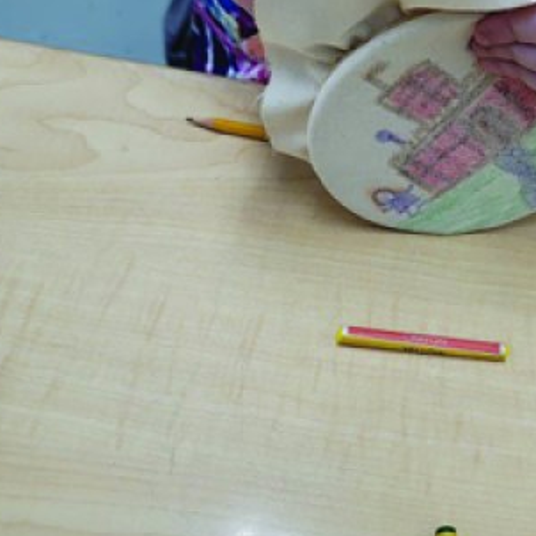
Query: I want to know how far the yellow colored pencil @ column 421, row 343 is from the camera. I need it in cm. Tell me briefly.
Result: 59.6 cm or so.
Query: How far is it from pixel column 116, row 222 over to the yellow colored pencil @ column 421, row 343? I need it in cm. Tell me briefly.
Result: Just about 16.5 cm.
Query: Does pixel column 149, row 425 lie beyond 100 cm of the camera?
Result: No
